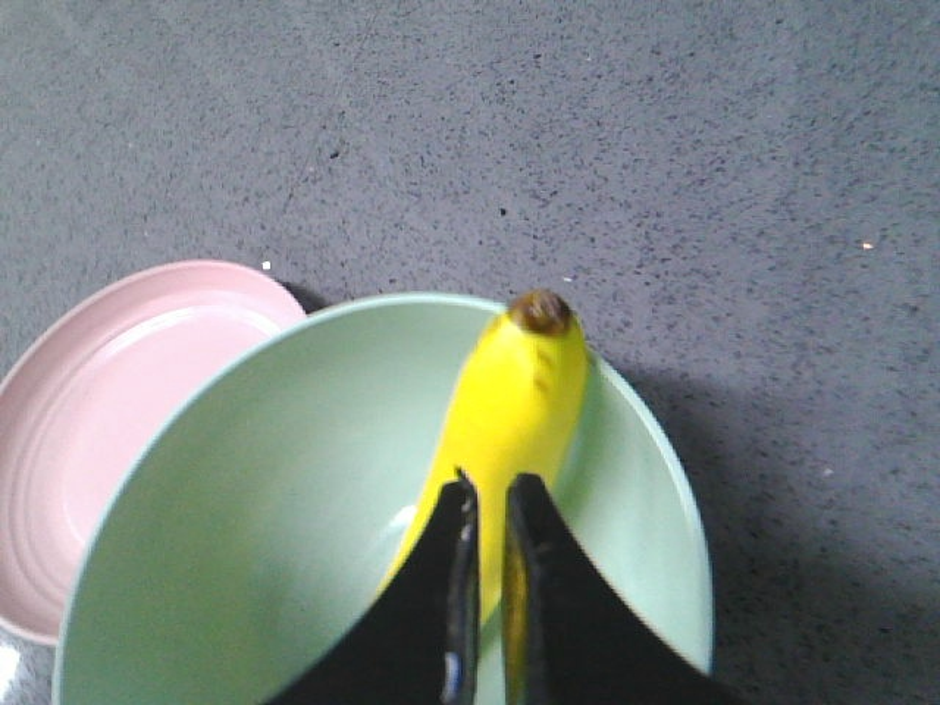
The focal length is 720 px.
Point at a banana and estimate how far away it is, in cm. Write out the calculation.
Position in the image: (514, 411)
Edges: (442, 429), (556, 472)
Size in the image = √((556 − 442)² + (472 − 429)²) = 122 px
Actual size ≈ 3.9 cm
Distance from the camera = focal length × actual size / size in the image = 720 × 3.9 / 122 = 23.0 cm
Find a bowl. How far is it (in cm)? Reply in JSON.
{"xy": [250, 535], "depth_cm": 28.6}
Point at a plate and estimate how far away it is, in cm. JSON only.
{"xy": [99, 382], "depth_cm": 40.7}
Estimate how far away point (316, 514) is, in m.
0.298
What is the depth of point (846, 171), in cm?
34.9
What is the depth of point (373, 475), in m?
0.300
